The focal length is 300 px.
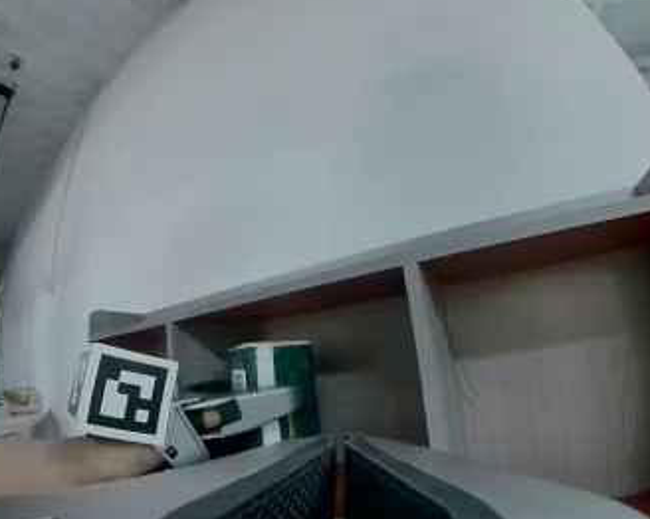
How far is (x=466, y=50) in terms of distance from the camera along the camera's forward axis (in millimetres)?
377

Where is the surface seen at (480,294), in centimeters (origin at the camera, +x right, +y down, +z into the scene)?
(17.6, 3.8, 31.0)

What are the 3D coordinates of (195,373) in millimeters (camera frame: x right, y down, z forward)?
(-180, 153, 381)

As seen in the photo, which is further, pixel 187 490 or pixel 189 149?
pixel 189 149

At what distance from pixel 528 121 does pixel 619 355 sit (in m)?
0.299

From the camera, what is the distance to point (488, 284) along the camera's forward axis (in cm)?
30.8

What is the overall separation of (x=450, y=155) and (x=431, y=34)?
9.45 inches

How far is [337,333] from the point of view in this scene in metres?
0.386

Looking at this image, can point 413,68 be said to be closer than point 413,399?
No

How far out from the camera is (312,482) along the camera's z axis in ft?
0.274

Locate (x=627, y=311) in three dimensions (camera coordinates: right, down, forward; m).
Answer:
(0.321, 0.050, 0.226)

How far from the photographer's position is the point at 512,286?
294mm

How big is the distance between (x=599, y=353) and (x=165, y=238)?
0.794m

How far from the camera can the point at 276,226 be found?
0.484 metres

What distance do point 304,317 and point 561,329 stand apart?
32.2cm

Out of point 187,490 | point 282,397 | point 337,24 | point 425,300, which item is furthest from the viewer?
point 337,24

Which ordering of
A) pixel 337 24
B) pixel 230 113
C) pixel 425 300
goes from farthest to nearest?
1. pixel 230 113
2. pixel 337 24
3. pixel 425 300

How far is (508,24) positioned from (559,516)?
1.874ft

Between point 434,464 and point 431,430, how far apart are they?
0.149m

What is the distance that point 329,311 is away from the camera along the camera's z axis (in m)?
0.396

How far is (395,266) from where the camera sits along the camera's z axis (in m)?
0.241

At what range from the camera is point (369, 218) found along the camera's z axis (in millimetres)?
402
